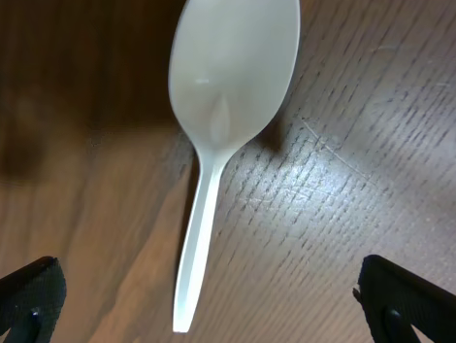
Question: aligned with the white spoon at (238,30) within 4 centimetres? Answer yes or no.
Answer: No.

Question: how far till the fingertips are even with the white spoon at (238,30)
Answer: About 2.9 centimetres, forward only.

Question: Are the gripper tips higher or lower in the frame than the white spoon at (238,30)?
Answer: In the frame, the gripper tips appear lower than the white spoon at (238,30).

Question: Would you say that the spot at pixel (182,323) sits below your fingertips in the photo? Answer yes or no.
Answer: Yes.

